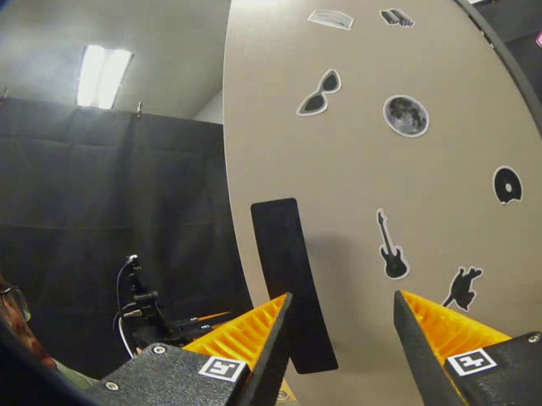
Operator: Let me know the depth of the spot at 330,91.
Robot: ~17.8 centimetres
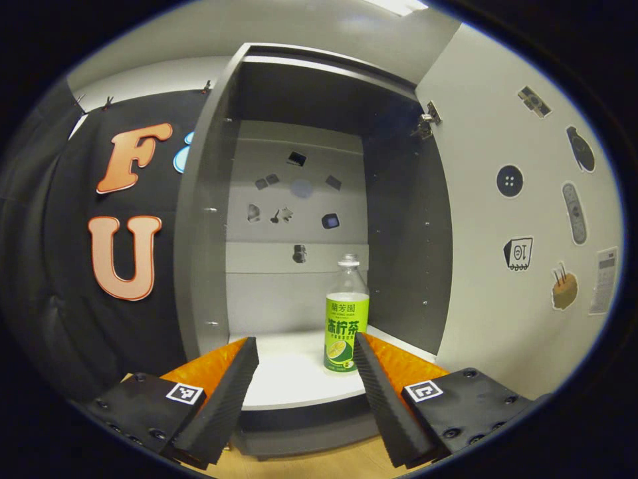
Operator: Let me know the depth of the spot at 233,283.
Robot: ~43.4 centimetres
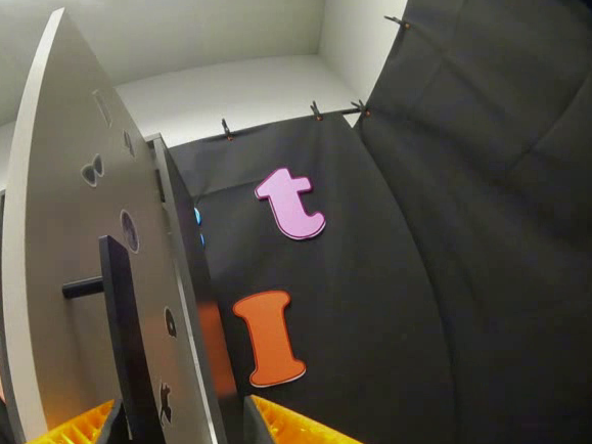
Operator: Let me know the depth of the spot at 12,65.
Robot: ~127.7 centimetres
